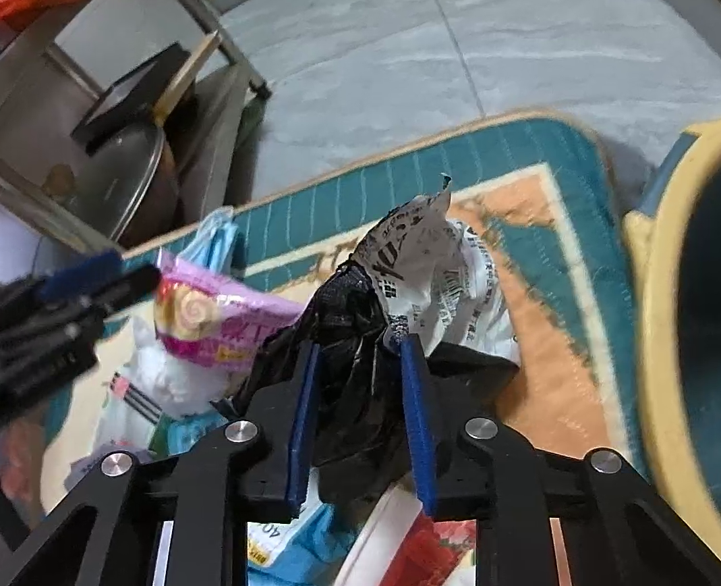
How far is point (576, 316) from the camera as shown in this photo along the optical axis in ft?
0.577

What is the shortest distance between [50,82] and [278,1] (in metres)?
0.806

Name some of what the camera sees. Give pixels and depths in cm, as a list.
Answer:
- rug (552, 248): 19.2 cm
- crumpled black plastic bag (355, 336): 12.8 cm

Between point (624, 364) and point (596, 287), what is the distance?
0.131 ft

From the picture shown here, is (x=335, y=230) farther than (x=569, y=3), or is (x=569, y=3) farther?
(x=569, y=3)

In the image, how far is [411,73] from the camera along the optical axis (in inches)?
25.77

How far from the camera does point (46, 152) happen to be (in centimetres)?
64.3

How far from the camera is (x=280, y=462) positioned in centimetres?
7.5

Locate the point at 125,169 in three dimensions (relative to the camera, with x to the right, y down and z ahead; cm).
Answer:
(-31.8, -15.9, 47.9)

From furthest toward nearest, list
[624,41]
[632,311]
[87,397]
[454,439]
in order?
[624,41] > [87,397] > [632,311] > [454,439]

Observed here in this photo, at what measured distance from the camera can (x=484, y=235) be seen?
0.701 ft

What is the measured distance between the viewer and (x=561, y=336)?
177 millimetres

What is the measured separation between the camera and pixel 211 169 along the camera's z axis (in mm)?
592

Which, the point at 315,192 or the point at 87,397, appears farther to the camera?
the point at 87,397

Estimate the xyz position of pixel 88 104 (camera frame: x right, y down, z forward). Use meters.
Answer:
(-0.643, -0.420, 0.745)

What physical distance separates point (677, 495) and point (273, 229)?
0.280 meters

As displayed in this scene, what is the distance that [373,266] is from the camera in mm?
131

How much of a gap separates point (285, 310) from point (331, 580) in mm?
143
